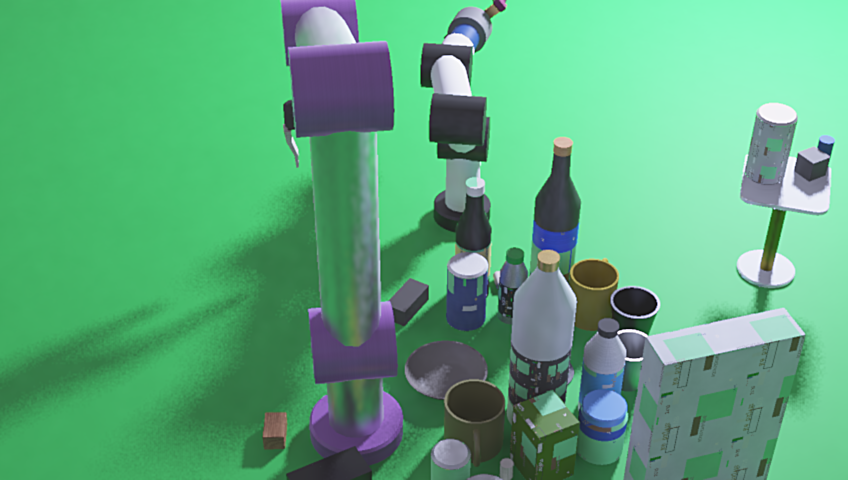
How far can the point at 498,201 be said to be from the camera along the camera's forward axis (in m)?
2.27

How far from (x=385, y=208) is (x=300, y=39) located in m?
0.62

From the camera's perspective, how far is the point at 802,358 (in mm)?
1937

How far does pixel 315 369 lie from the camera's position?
1.64m

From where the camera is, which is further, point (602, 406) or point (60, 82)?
point (60, 82)

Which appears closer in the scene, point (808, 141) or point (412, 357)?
point (412, 357)

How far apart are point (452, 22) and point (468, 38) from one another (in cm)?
6.5

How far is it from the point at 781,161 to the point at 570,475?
2.079ft

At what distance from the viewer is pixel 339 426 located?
175.0cm

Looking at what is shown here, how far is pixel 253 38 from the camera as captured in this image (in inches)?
108.92

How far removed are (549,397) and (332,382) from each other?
310 millimetres

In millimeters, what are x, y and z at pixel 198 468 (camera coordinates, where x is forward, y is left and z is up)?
(1754, 330, -334)

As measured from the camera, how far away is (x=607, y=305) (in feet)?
6.43

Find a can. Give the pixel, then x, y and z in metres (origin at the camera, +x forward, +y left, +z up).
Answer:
(771, 143), at (1.928, -0.559, 0.155)

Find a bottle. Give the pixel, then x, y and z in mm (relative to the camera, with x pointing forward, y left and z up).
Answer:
(510,282), at (1944, -140, -69)

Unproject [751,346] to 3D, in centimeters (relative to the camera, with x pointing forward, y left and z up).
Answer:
(153.8, -42.0, -13.7)

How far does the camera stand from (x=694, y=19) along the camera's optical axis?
2.84 meters

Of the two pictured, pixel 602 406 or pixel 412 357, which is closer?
pixel 602 406

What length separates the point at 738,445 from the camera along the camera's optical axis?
166.0 cm
